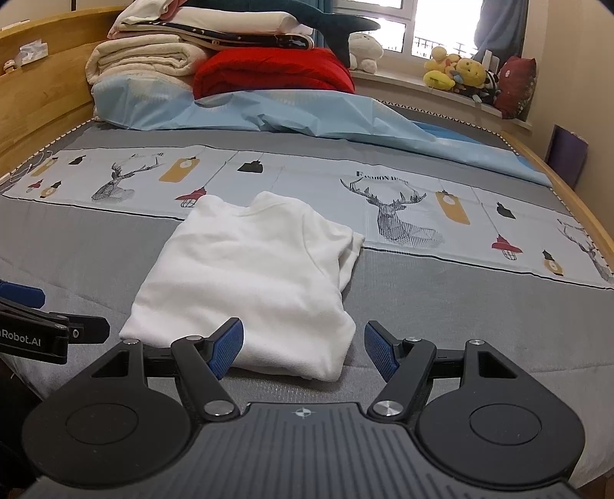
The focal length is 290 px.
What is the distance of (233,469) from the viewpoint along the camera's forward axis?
1.56 inches

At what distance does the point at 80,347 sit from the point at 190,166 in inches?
19.09

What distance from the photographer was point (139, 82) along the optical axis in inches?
30.23

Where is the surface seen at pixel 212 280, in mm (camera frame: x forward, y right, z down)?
(302, -101, 25)

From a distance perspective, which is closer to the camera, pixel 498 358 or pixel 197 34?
pixel 498 358

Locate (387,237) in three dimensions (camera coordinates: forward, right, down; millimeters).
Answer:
(456, 136, -34)

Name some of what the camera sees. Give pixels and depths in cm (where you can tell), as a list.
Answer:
- printed deer-and-lamp band (403, 215)
- white garment (250, 280): 30.8 cm

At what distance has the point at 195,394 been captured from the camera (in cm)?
6.2

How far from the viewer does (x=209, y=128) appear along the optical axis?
82.4 centimetres

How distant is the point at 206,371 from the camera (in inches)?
2.86

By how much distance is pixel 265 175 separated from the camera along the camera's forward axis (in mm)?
594

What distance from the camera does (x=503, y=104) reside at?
3.483 feet

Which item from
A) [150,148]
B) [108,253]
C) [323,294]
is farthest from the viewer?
[150,148]

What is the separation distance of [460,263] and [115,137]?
1.095 metres

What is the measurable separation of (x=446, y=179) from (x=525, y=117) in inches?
40.65

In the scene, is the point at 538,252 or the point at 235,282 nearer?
the point at 235,282

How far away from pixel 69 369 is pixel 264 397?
9.53 inches

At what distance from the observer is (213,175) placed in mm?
586
